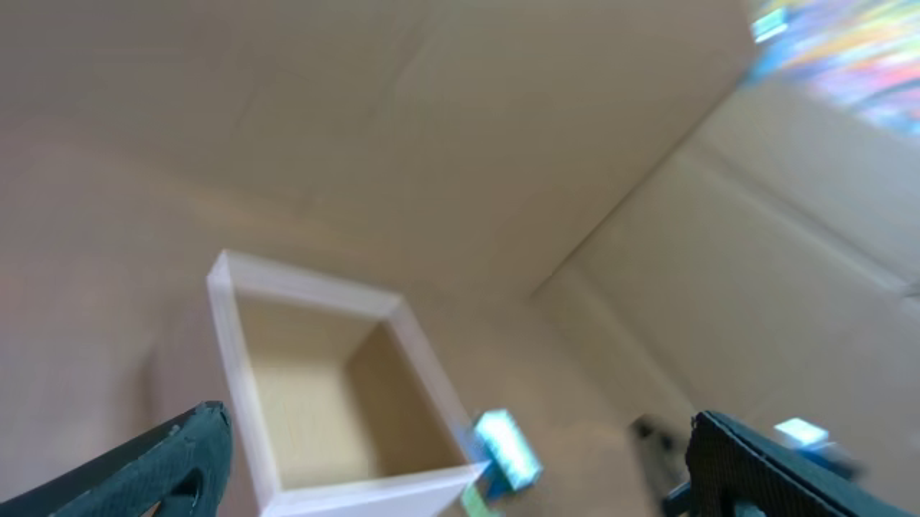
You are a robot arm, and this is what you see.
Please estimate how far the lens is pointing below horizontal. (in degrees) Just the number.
17

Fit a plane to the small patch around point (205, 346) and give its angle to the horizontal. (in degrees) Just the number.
86

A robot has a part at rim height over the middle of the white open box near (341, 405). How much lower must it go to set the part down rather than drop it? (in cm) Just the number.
10

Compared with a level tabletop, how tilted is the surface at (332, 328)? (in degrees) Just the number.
84

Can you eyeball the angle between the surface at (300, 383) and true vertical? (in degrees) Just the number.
89

